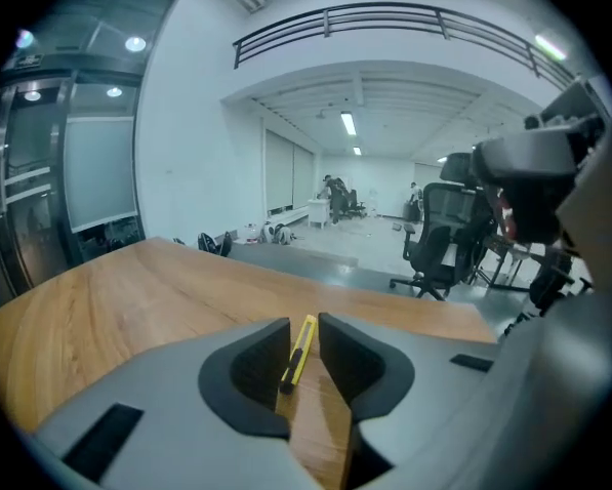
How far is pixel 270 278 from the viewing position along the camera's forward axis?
28.0cm

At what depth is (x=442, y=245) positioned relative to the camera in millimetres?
816

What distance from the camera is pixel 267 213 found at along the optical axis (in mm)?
3329

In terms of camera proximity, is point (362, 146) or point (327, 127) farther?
point (362, 146)

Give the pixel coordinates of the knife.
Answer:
[300,353]

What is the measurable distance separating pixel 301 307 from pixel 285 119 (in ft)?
13.34

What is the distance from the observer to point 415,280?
1.33 m

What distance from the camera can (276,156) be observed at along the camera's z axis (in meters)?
3.34

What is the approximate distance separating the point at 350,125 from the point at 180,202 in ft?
10.42

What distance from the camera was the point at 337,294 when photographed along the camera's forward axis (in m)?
0.25

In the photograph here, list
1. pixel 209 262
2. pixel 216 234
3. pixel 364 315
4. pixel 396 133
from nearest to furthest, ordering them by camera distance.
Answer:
pixel 364 315, pixel 209 262, pixel 216 234, pixel 396 133

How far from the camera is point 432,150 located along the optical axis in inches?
139.08

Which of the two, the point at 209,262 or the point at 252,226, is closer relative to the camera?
the point at 209,262

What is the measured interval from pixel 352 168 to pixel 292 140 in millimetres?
2501

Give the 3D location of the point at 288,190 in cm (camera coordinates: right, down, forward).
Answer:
(-48.2, -153.3, 415.1)

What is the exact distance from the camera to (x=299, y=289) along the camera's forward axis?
0.833 feet

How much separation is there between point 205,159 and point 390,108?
126.06 inches

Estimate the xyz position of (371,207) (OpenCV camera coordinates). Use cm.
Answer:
(242.1, -137.5, 538.8)
